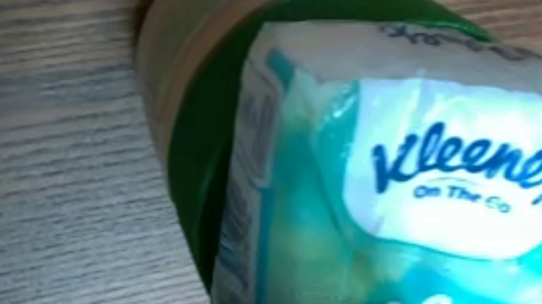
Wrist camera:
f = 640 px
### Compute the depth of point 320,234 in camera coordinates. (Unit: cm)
7.5

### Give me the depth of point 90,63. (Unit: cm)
16.5

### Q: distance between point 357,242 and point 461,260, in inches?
0.6

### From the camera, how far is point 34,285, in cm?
19.0

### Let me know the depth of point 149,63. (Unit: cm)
14.5

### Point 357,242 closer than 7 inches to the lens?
yes

